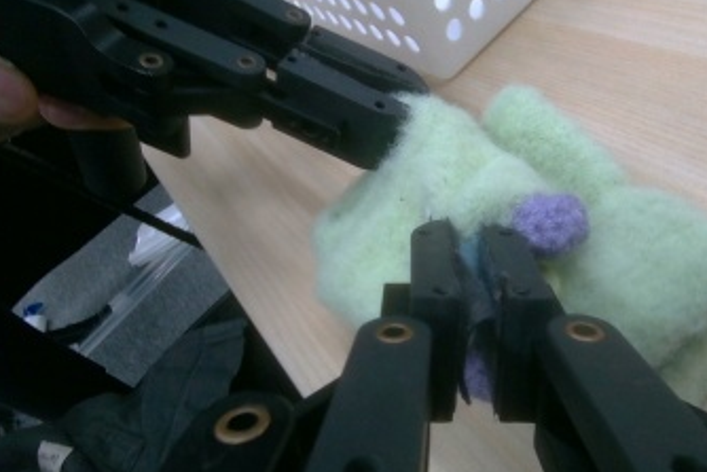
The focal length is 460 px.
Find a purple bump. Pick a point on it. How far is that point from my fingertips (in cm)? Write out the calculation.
Where the fingertips would meet: pixel (454, 253), depth ≈ 11.2 cm
Purple bump: pixel (551, 221), depth ≈ 9.4 cm
Ahead = object depth − fingertip depth = 9.4 − 11.2 = -1.8 cm
Right of the fingertips ≈ 1.8 cm
Down from the fingertips ≈ -0.8 cm
Distance = √(ahead² + right² + down²) = √((-1.8)² + 1.8² + (-0.8)²) = 2.7 cm
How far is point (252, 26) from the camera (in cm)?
14.9
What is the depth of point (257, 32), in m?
0.150
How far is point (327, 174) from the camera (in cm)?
22.5
